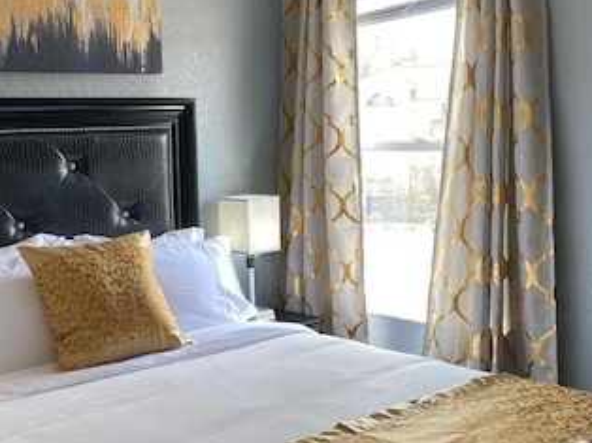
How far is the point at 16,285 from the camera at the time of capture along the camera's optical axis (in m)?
2.98

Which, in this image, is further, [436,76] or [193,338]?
[436,76]

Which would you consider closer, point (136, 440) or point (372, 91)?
point (136, 440)

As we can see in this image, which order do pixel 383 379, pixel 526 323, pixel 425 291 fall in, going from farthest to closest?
pixel 425 291 > pixel 526 323 > pixel 383 379

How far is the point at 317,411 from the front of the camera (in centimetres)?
255

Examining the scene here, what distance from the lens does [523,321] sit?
356 cm

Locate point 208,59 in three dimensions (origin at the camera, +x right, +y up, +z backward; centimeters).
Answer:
(-38, 71, -414)

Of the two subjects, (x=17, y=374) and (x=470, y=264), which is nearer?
(x=17, y=374)

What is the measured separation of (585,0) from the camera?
3.43m

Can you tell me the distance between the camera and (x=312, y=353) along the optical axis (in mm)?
3115

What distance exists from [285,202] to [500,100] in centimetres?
123

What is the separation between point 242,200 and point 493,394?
62.2 inches

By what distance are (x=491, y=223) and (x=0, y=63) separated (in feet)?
6.22

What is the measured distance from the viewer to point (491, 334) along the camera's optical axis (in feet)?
11.9

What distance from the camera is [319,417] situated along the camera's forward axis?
2503 mm

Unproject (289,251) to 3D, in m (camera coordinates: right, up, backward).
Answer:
(-0.03, -0.14, -4.38)

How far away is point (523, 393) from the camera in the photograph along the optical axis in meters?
2.72

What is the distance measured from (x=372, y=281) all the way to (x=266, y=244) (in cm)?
62

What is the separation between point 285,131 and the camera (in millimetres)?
4393

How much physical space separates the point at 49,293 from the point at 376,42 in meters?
2.00

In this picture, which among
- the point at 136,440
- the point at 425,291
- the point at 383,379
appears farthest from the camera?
the point at 425,291

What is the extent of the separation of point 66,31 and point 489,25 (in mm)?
1580

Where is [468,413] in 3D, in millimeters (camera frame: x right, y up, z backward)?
(449, -504, -2521)
